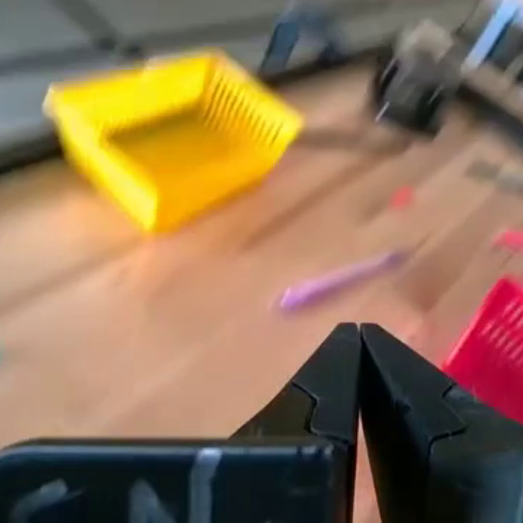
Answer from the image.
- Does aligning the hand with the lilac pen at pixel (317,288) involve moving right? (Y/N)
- N
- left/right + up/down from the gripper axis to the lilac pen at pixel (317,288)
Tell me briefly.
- Go 15 millimetres to the left and 82 millimetres down.
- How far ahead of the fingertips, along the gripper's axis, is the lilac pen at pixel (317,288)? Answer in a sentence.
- Measured along the approach axis, the fingertips are short of the lilac pen at pixel (317,288) by 232 millimetres.
